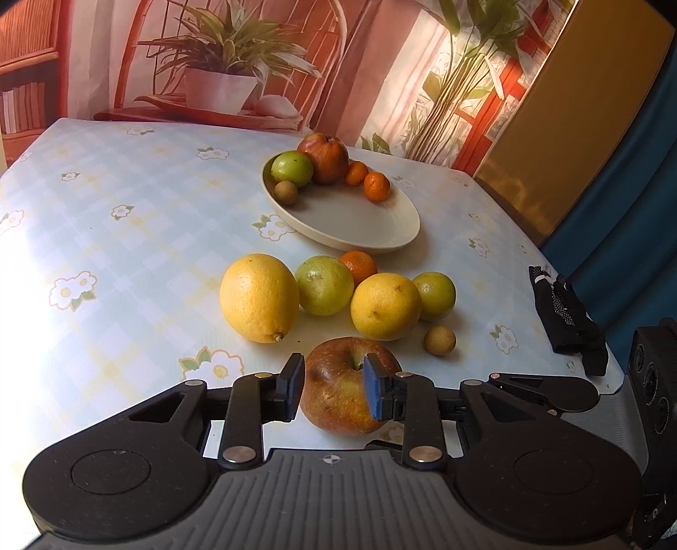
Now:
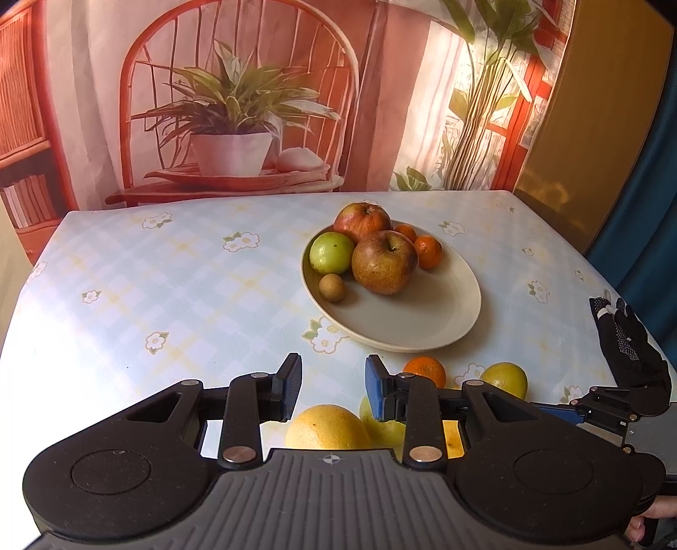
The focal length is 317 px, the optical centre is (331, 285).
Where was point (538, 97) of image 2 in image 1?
[510, 96]
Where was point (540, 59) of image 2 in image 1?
[519, 63]
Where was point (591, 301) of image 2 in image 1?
[531, 268]
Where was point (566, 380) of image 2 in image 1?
[498, 318]
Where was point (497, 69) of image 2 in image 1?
[475, 62]
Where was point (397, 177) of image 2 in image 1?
[362, 141]
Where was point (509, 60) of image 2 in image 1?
[488, 57]
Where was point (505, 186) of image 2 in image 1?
[465, 170]
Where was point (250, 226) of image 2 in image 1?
[223, 145]
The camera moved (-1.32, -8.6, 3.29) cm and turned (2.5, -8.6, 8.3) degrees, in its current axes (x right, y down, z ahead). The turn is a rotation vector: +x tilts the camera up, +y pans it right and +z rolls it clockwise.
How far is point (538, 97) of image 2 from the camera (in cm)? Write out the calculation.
Same point in image 1: (510, 96)
Lens distortion: too large to triangulate
Depth ≈ 54.3 cm
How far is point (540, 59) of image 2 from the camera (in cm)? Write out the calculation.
Same point in image 1: (519, 63)
Lens distortion: too large to triangulate
Depth ≈ 46.3 cm
